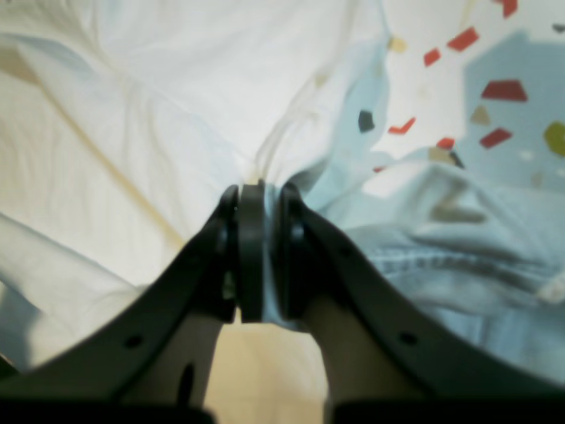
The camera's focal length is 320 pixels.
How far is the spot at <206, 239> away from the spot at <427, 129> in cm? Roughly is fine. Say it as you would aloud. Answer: eleven centimetres
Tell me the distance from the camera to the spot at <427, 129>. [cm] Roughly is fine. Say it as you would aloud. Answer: fifteen centimetres
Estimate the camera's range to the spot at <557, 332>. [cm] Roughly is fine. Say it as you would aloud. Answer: eleven centimetres
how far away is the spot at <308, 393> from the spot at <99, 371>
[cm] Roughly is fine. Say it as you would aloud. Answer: fifteen centimetres
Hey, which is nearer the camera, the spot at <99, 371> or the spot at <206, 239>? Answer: the spot at <99, 371>
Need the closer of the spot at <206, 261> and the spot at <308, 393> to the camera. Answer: the spot at <206, 261>
